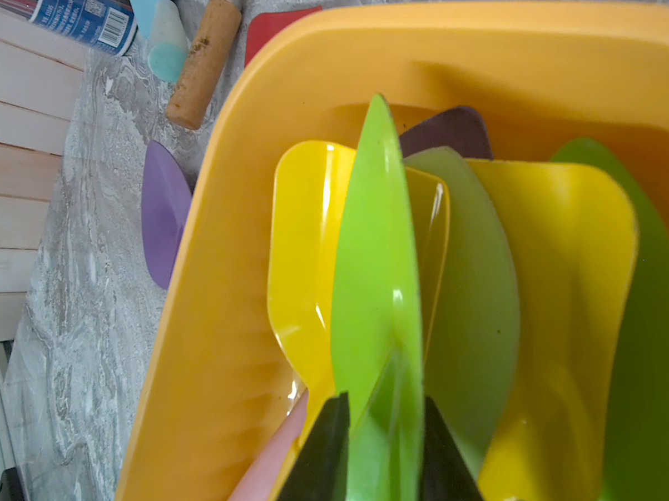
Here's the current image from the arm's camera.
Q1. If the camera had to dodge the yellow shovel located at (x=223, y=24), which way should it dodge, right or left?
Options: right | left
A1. right

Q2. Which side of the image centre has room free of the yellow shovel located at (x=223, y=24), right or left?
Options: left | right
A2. right

